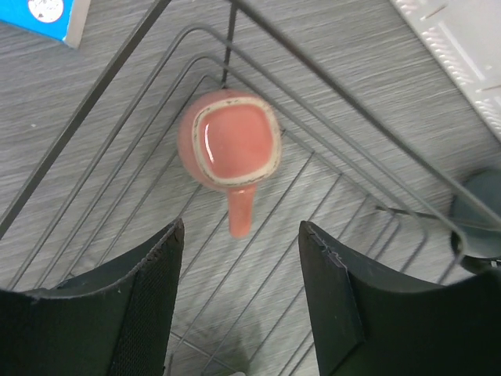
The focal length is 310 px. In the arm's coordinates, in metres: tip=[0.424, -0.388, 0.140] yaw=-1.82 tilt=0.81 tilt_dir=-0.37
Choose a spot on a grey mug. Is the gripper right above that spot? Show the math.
Grey mug: at (480, 207)
Spot straight below the gripper: (238, 217)
Gap right in the picture ≈ 0.131 m
Gap up in the picture ≈ 0.007 m
Picture right, in the arm's axes = (cos(yaw), sin(yaw)) = (cos(-1.82), sin(-1.82)) = (-0.247, -0.969)
Picture up, in the arm's axes = (-sin(yaw), cos(yaw)) = (0.969, -0.247)
Move = gap right · picture right + gap up · picture up = 0.131 · (-0.247, -0.969) + 0.007 · (0.969, -0.247) = (-0.026, -0.129) m
New position = tip + move = (0.424, -0.388) + (-0.026, -0.129) = (0.398, -0.517) m
Distance to move = √((-0.026)² + (-0.129)²) = 0.132 m
Lined up (within 0.02 m)? 0.132 ≥ 0.02, so no
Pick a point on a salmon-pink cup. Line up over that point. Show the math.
Salmon-pink cup: at (231, 141)
Spot straight below the gripper: (238, 217)
Gap right in the picture ≈ -0.006 m
Gap up in the picture ≈ 0.042 m
Picture right, in the arm's axes = (cos(yaw), sin(yaw)) = (cos(-1.82), sin(-1.82)) = (-0.247, -0.969)
Picture up, in the arm's axes = (-sin(yaw), cos(yaw)) = (0.969, -0.247)
Move = gap right · picture right + gap up · picture up = -0.006 · (-0.247, -0.969) + 0.042 · (0.969, -0.247) = (0.042, -0.005) m
New position = tip + move = (0.424, -0.388) + (0.042, -0.005) = (0.466, -0.393) m
Distance to move = √(0.042² + (-0.005)²) = 0.042 m
Lined up before the move (within 0.02 m)? 0.042 ≥ 0.02, so no
